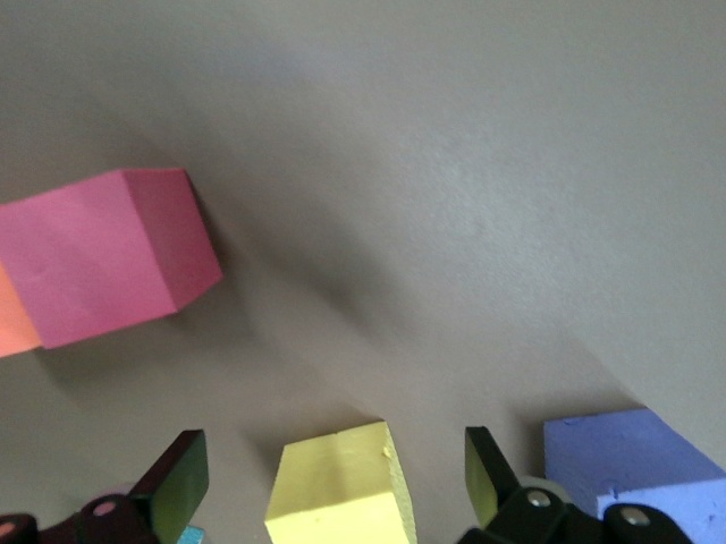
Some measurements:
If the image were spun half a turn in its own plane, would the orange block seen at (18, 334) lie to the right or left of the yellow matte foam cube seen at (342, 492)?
Right.
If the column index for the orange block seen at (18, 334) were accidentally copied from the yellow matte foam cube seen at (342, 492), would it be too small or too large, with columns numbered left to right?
Too large.
